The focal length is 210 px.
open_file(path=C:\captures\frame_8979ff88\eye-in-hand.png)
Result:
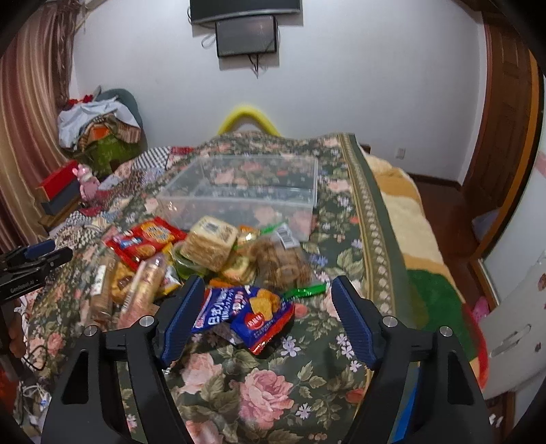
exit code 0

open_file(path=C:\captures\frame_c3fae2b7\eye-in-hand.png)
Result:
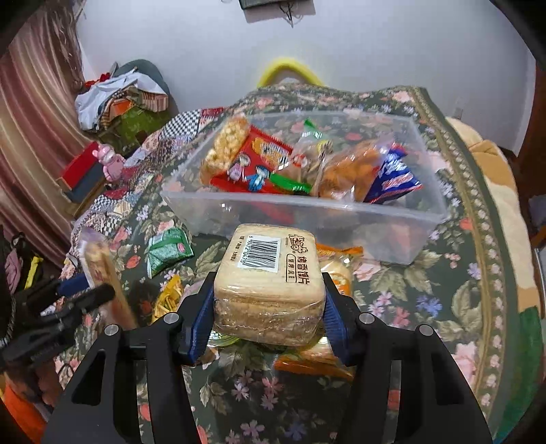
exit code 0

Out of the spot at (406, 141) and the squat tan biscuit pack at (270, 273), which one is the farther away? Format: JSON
{"value": "spot at (406, 141)"}
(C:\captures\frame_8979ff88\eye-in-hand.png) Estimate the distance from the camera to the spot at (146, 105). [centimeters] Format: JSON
{"value_cm": 129.5}
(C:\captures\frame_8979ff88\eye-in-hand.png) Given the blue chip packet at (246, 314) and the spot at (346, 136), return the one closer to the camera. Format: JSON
{"value": "blue chip packet at (246, 314)"}
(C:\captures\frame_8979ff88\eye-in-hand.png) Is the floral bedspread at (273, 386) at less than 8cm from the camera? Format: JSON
{"value": false}
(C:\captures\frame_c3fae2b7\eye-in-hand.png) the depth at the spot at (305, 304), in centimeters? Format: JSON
{"value_cm": 8.8}
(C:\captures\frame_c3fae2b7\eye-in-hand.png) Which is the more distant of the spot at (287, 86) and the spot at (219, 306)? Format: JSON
{"value": "spot at (287, 86)"}
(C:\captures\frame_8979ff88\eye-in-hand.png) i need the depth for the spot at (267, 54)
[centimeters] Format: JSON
{"value_cm": 106.5}
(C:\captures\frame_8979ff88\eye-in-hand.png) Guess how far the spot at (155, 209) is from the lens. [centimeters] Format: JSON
{"value_cm": 41.7}
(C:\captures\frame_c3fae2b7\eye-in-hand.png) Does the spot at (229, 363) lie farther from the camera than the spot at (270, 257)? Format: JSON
{"value": true}
